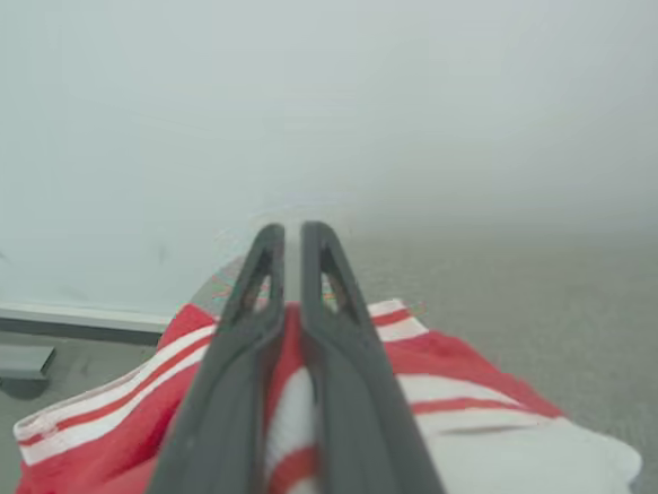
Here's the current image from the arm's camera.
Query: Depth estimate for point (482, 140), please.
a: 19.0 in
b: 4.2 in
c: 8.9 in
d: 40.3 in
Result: a
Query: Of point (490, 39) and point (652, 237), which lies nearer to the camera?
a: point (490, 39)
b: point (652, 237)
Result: a
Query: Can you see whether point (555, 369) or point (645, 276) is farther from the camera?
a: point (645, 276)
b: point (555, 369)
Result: a
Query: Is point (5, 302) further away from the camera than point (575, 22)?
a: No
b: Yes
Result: b
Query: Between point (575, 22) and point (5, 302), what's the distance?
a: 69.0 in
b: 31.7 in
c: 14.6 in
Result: b
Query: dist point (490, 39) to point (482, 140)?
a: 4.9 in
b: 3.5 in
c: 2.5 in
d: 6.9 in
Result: b
